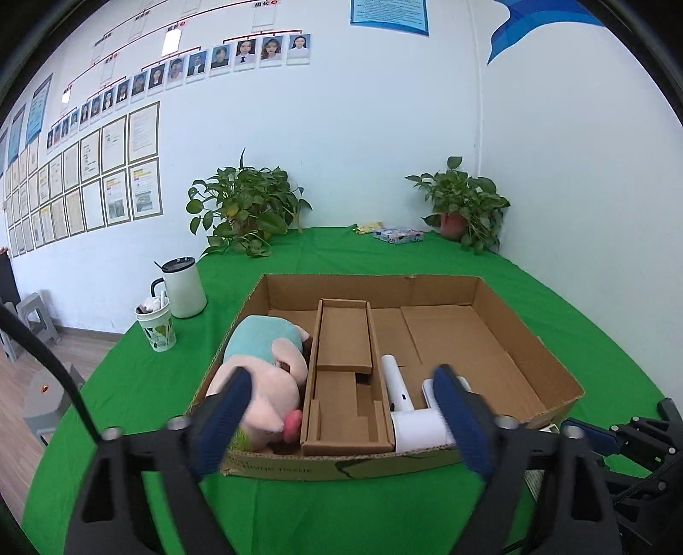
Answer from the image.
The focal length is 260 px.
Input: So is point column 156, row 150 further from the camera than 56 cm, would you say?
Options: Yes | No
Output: Yes
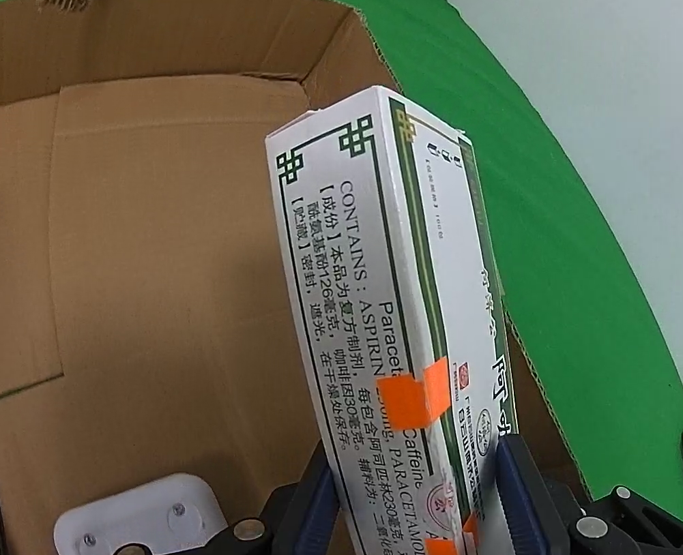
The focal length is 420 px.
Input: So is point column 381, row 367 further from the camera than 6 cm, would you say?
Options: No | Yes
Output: Yes
